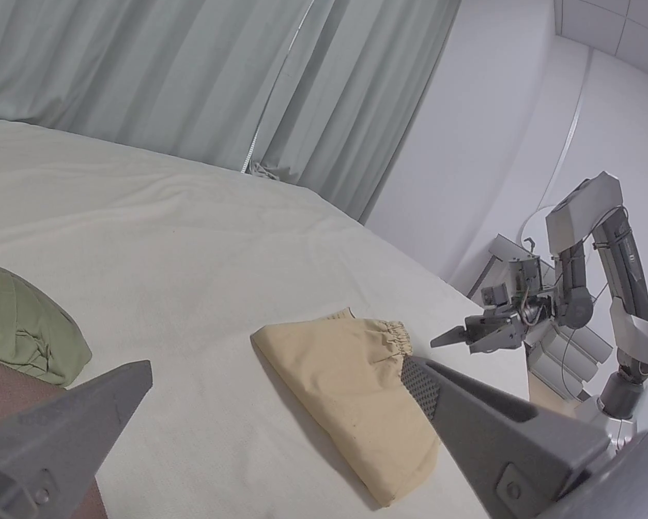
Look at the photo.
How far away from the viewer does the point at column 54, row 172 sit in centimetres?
38.0 centimetres
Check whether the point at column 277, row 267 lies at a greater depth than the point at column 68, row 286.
Yes
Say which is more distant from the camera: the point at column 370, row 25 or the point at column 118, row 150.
The point at column 370, row 25
